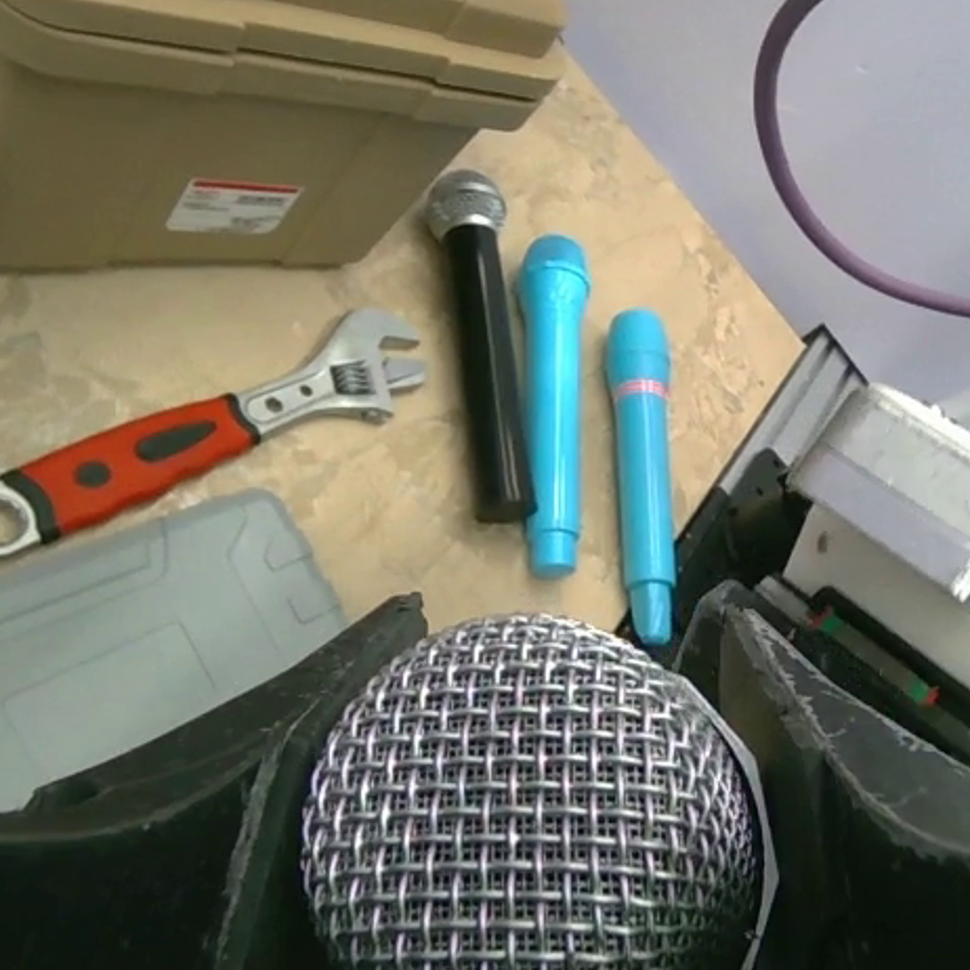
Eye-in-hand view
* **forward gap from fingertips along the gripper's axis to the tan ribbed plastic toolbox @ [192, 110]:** 0.26 metres
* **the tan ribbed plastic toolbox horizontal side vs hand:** left
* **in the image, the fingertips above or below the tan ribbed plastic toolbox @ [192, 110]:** below
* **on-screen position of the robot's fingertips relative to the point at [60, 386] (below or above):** below
